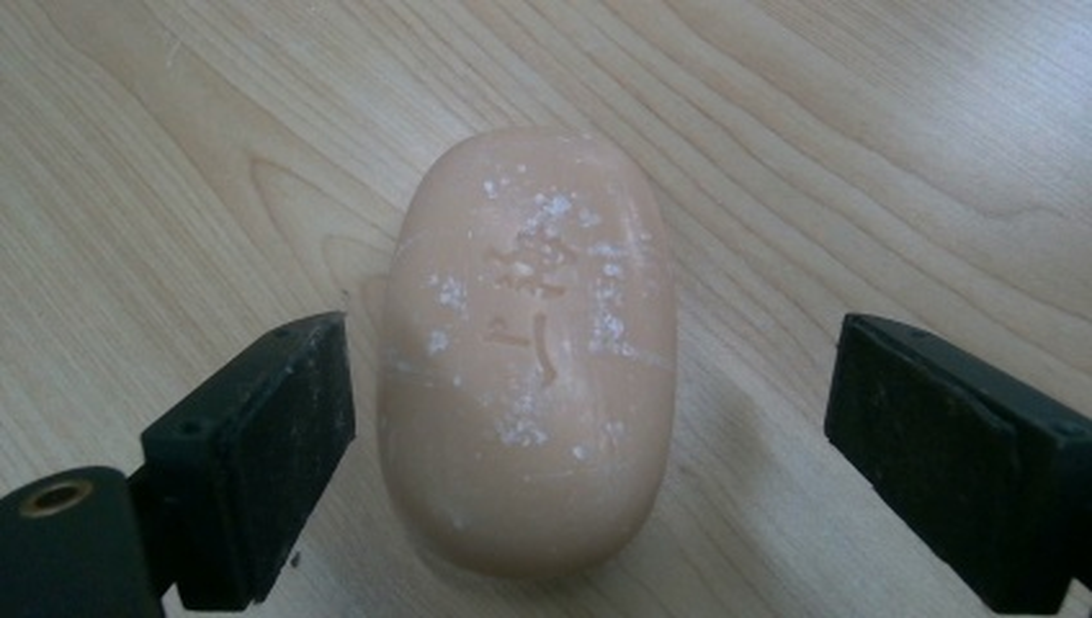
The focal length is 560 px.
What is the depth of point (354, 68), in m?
0.151
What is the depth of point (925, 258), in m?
0.133
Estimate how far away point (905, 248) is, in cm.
13.4
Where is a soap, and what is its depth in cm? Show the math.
Pixel: (526, 348)
Edges: (520, 130), (520, 575)
Apparent span = 575 − 130 = 445 px
True span ≈ 8.6 cm
Distance = focal length × true span ÷ apparent span = 560 × 8.6 ÷ 445 = 10.8 cm
